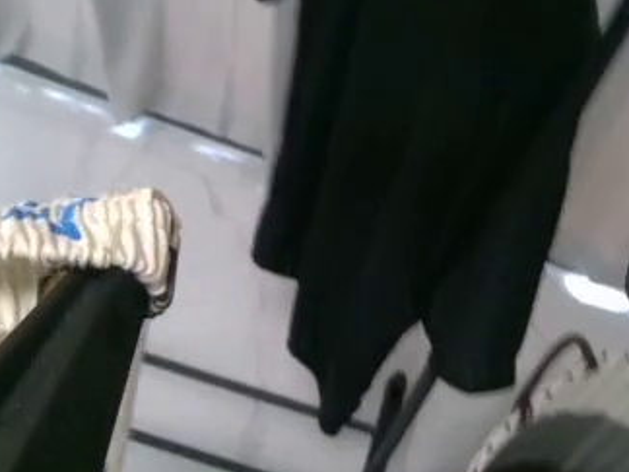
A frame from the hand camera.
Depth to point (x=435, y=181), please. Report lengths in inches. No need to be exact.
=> 17 in
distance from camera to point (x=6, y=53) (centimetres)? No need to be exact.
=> 163 cm
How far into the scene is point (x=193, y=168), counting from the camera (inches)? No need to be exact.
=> 60 in
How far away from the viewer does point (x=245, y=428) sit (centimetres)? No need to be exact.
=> 112 cm
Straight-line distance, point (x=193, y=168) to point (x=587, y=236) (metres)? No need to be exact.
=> 0.92 m
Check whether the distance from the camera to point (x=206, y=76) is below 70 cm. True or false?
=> false
